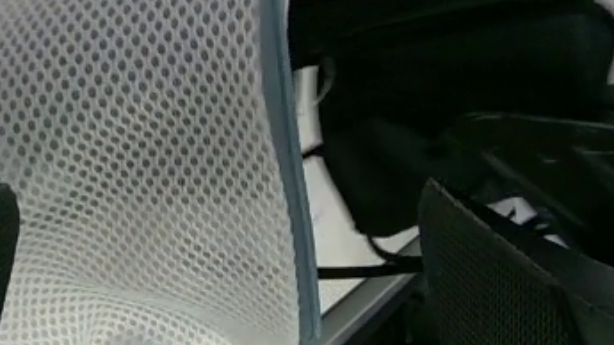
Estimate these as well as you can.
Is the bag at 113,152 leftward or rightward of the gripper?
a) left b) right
a
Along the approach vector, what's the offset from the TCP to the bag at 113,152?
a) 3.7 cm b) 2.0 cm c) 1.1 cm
a
